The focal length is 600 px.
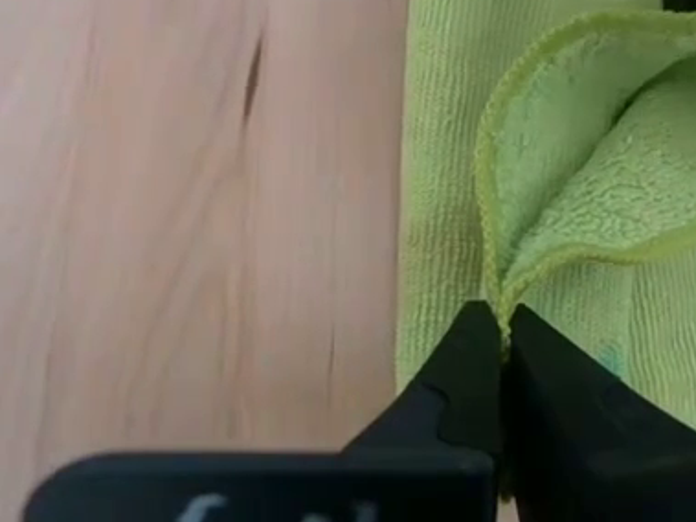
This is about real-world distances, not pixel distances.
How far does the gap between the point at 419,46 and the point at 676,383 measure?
120 millimetres

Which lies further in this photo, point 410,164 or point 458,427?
point 410,164

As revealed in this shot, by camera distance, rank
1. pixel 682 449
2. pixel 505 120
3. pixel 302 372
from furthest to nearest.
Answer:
1. pixel 302 372
2. pixel 505 120
3. pixel 682 449

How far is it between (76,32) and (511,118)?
0.397 ft

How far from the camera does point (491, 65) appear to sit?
15.9 centimetres

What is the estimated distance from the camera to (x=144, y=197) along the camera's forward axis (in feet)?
0.536

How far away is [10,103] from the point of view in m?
0.167

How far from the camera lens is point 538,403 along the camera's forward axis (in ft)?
0.228

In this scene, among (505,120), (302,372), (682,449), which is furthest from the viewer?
(302,372)

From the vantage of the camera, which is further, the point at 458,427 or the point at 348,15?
the point at 348,15

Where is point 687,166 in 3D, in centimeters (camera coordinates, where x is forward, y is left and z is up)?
(13.4, -8.3, 2.3)

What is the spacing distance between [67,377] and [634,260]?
0.455 feet

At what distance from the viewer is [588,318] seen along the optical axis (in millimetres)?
149

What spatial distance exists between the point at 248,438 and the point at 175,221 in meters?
0.058

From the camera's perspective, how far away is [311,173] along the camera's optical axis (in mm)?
166

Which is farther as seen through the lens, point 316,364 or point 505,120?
point 316,364

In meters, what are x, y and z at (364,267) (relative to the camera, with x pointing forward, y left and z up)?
(0.162, -0.005, -0.002)

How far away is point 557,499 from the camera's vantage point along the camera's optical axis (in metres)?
0.062

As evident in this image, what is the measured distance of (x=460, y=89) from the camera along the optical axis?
159mm

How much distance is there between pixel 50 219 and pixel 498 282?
11.3 cm

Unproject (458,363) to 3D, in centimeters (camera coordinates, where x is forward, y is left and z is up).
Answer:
(8.2, -1.5, -1.4)

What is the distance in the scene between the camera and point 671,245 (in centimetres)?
13.4

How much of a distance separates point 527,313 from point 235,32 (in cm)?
12.2
